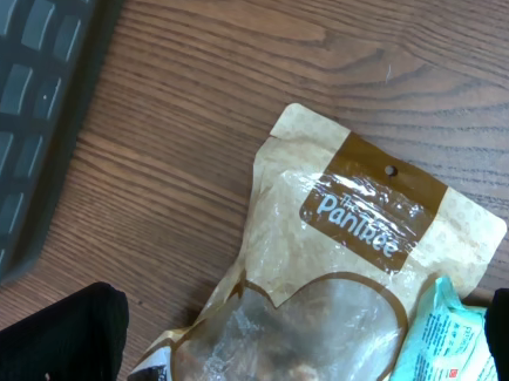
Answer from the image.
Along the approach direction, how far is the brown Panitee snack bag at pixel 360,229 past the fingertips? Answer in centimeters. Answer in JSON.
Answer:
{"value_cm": 11.6}
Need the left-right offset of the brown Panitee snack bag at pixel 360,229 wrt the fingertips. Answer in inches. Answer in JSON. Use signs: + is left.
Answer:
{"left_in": -1.4}
